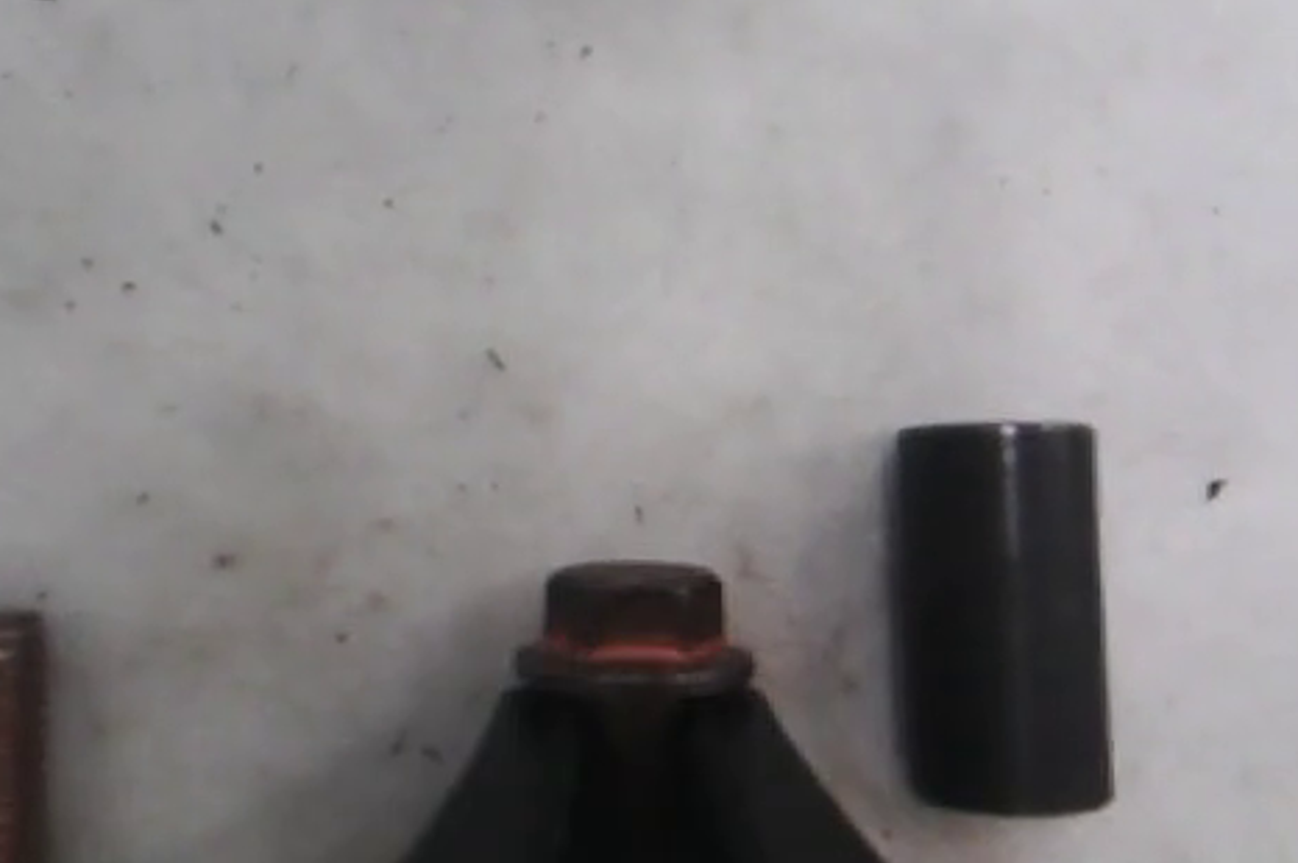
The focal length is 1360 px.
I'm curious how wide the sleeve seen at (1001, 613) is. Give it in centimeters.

1.9 cm

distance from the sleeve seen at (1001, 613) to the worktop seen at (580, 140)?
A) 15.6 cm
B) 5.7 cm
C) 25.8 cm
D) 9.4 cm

B

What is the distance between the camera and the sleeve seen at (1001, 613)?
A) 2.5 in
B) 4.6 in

B

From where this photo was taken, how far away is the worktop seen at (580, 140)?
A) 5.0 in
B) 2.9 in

A

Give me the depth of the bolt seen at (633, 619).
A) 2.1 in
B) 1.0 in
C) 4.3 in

C

